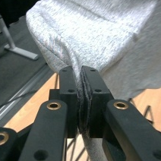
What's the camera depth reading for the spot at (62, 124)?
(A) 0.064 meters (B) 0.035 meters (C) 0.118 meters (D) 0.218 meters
(A) 0.064 meters
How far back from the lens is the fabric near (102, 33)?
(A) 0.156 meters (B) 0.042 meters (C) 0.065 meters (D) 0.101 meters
(A) 0.156 meters
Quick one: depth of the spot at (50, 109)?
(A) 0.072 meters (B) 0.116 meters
(A) 0.072 meters
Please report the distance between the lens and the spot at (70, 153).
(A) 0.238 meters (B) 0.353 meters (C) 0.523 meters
(B) 0.353 meters
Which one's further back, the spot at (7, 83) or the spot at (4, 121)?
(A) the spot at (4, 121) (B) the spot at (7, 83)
(B) the spot at (7, 83)
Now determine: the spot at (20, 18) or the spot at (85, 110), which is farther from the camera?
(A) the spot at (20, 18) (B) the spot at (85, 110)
(A) the spot at (20, 18)
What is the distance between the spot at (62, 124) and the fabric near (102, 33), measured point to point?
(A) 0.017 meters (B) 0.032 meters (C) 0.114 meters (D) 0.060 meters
(C) 0.114 meters
